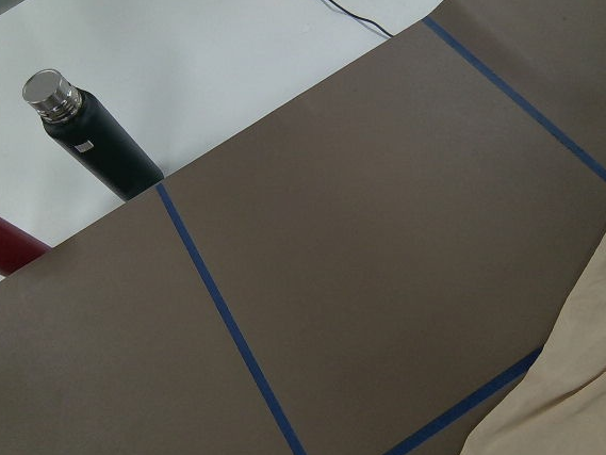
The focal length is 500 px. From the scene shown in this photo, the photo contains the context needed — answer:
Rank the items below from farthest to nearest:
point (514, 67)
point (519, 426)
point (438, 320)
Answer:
point (514, 67), point (438, 320), point (519, 426)

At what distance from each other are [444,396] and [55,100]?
0.508 m

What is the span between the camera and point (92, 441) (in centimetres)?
49.3

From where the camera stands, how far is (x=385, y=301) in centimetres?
49.1

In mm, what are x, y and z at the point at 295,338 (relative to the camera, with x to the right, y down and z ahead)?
(-7, 111, 494)

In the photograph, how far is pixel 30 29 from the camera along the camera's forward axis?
0.979 metres

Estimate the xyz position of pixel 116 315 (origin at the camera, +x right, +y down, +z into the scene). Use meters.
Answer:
(-0.205, 0.097, 0.547)

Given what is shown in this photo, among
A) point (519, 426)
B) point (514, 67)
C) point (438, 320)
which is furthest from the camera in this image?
point (514, 67)

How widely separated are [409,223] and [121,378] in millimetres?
340

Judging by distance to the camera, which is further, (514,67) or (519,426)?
(514,67)

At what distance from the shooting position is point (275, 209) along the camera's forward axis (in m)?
0.562

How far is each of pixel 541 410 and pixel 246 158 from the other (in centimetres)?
40.6

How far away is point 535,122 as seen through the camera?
0.540 metres

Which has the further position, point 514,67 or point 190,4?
point 190,4

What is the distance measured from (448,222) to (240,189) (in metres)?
0.240

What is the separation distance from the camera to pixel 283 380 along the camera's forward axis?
479mm

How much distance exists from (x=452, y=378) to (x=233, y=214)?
0.291 metres

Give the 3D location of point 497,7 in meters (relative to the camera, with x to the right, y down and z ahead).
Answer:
(0.244, -0.275, 0.618)

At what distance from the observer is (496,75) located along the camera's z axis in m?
0.576

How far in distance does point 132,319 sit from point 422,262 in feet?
1.035

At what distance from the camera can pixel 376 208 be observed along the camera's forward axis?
53.6cm

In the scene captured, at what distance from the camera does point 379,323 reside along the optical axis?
1.583 ft

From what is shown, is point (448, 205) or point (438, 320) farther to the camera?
point (448, 205)
